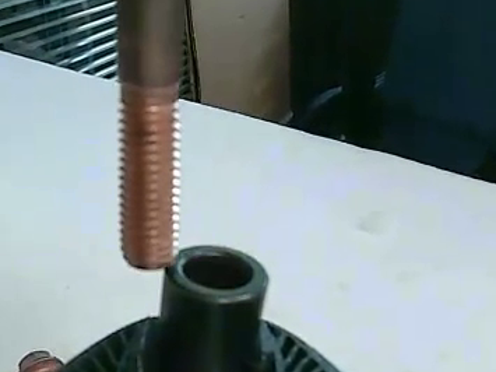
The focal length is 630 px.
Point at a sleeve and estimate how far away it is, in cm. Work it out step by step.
Location: (210, 295)
Edges: (159, 340), (261, 360)
Span in the image = sqrt((261 - 159)^2 + (360 - 340)^2) = 104 px
True span ≈ 2.0 cm
Distance from the camera = focal length * true span / span in the image = 630 * 2.0 / 104 = 12.1 cm
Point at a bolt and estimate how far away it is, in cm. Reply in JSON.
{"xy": [148, 164], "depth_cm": 9.8}
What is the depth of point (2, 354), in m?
0.275
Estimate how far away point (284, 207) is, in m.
0.381
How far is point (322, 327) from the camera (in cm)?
29.1
